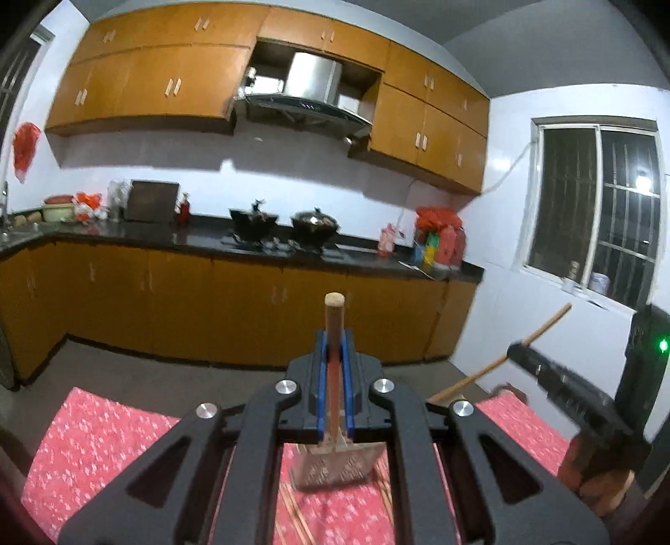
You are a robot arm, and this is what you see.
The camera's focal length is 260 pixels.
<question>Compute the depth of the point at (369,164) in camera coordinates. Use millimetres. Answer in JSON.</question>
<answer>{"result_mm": 1915}</answer>
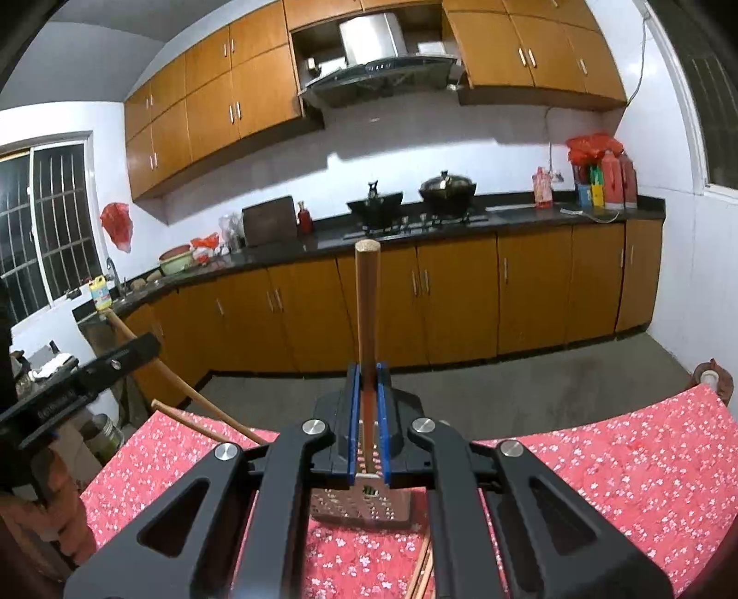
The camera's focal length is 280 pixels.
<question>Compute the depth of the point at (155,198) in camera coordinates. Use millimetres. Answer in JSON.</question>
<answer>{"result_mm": 1873}</answer>
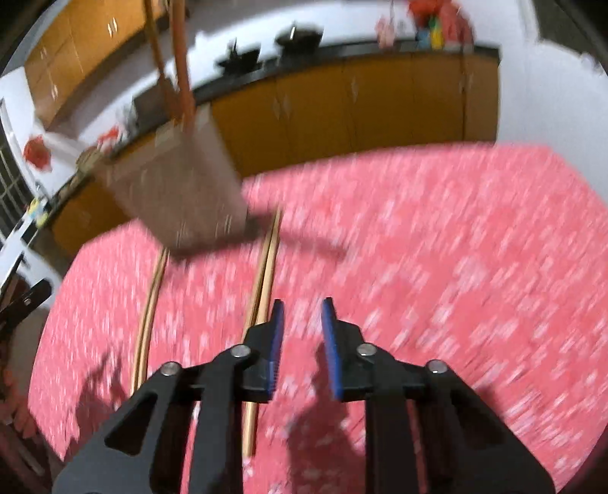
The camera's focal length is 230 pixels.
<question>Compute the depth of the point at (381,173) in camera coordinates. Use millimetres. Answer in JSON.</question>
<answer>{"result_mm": 294}</answer>
